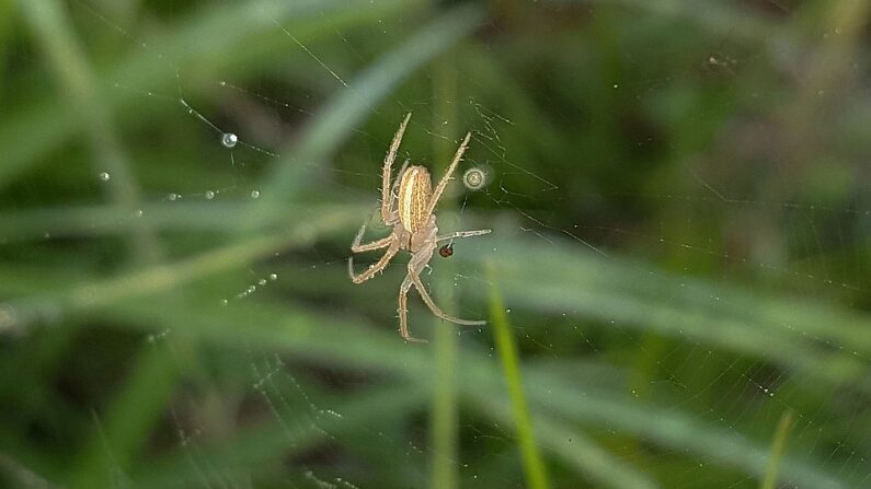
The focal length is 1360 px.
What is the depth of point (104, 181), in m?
0.143
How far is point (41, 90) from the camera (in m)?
0.146
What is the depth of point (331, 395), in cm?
14.2
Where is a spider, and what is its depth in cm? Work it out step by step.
Location: (411, 229)
Endpoints: (407, 340), (409, 113)
Apparent span = √((409 − 407)² + (340 − 113)²) = 227 px
Physical span ≈ 2.1 cm
Distance = focal length × physical span / apparent span = 1360 × 2.1 / 227 = 12.6 cm
